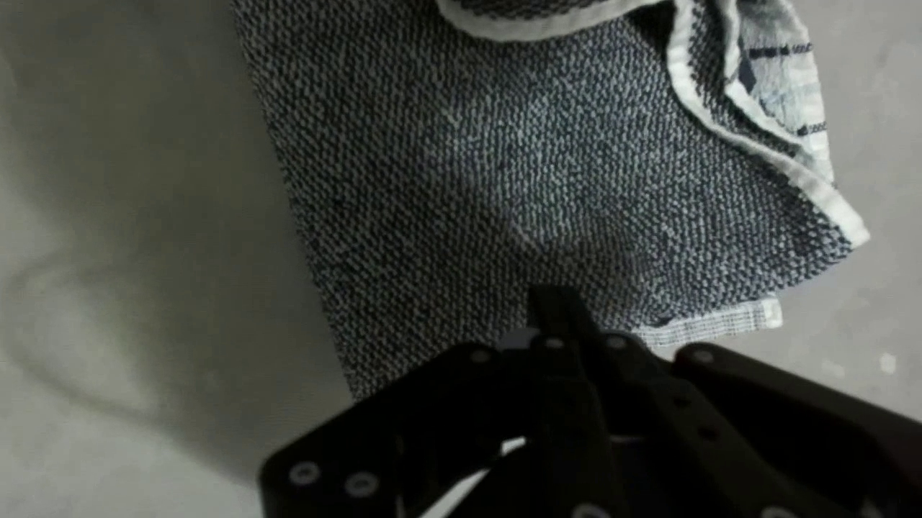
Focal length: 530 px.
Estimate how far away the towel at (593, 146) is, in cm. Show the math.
Real size ≈ 21.3 cm
Edges: (290, 200), (816, 108)
Size in the image = sqrt((816 - 290)^2 + (200 - 108)^2) = 534 px
Depth = focal length * real size / size in the image = 530 * 21.3 / 534 = 21.1 cm
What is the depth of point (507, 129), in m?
0.207
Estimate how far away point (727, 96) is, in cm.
21.0
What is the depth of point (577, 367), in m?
0.117
